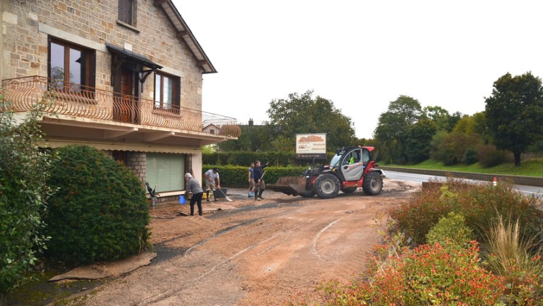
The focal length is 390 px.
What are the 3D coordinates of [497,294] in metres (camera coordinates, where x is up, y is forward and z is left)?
(-1.34, 3.72, -2.14)

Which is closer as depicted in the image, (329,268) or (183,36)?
(329,268)

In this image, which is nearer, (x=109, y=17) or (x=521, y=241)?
(x=521, y=241)

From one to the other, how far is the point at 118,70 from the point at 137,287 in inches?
386

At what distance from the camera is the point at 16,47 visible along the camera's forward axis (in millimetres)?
10656

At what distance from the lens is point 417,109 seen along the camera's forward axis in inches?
3118

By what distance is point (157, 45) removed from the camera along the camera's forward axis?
1599 centimetres

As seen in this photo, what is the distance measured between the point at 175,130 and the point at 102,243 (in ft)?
27.5

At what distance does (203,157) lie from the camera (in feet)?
98.1

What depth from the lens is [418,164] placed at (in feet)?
198

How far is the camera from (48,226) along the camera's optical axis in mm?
6891

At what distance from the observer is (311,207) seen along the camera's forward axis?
47.4ft

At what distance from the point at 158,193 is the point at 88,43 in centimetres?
621

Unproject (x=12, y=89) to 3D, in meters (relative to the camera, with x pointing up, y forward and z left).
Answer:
(1.65, 10.25, 6.77)

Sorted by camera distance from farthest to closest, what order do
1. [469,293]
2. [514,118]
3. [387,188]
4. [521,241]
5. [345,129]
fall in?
[345,129], [514,118], [387,188], [521,241], [469,293]

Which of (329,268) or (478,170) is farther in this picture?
(478,170)

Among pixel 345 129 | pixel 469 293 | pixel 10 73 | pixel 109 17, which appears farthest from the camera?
pixel 345 129

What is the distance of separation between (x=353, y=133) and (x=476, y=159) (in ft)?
46.6

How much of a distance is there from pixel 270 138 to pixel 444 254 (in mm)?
33787

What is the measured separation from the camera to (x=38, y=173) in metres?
5.38

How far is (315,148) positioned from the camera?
25859 mm

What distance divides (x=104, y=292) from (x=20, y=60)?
26.0 ft

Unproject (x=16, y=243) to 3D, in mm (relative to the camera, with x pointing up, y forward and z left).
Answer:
(-1159, 4992, 3247)
